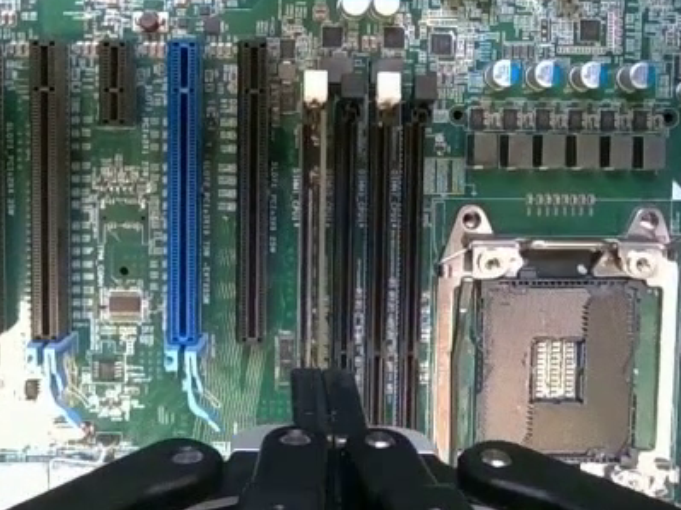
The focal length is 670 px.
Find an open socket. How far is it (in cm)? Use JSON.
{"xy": [564, 364], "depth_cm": 20.9}
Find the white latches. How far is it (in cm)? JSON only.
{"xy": [316, 84], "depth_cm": 18.8}
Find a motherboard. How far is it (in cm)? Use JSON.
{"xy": [122, 261], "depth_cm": 20.9}
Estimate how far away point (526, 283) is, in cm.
20.7
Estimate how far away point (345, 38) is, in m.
0.206
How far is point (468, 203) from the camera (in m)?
0.208
